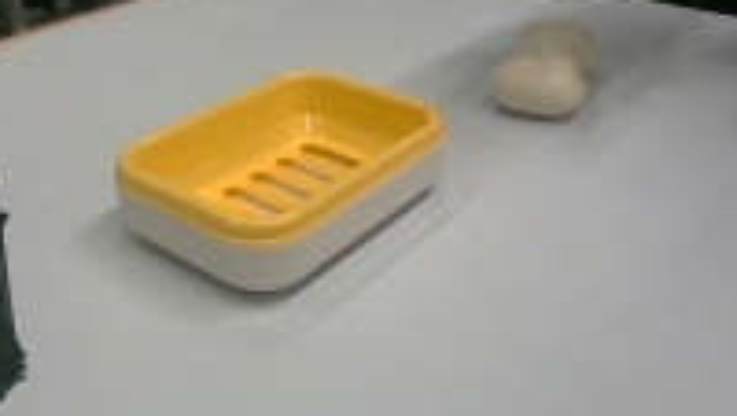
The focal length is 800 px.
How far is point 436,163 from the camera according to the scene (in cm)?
35.6

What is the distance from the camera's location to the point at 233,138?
36.6 centimetres

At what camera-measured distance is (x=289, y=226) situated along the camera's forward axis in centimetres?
28.6

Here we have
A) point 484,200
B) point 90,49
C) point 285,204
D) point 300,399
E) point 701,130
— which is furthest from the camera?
point 90,49

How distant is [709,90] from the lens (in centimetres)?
48.0

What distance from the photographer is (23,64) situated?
0.497 metres

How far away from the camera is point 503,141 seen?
1.376ft

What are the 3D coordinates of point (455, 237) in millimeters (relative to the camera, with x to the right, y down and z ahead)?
(36, 12, 343)

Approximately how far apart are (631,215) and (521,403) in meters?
0.134

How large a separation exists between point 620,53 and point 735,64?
6.9 centimetres

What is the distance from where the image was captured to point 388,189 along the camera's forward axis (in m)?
0.329

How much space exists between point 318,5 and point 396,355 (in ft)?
1.257

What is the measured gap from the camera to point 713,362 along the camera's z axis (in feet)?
0.930

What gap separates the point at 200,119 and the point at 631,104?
0.820 ft

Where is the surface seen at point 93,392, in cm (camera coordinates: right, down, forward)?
(-9.0, 6.1, 25.9)

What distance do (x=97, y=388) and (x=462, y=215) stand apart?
0.173 metres

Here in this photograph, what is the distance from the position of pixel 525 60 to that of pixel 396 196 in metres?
0.143

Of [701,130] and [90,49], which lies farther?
[90,49]

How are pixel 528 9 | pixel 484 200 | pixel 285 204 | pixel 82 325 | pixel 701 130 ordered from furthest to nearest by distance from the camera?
pixel 528 9, pixel 701 130, pixel 484 200, pixel 285 204, pixel 82 325

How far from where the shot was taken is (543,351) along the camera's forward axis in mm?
285

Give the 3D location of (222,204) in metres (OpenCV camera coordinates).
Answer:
(-0.063, -0.002, 0.340)

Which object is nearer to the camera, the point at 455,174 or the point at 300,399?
the point at 300,399

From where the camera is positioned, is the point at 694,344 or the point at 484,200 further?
the point at 484,200
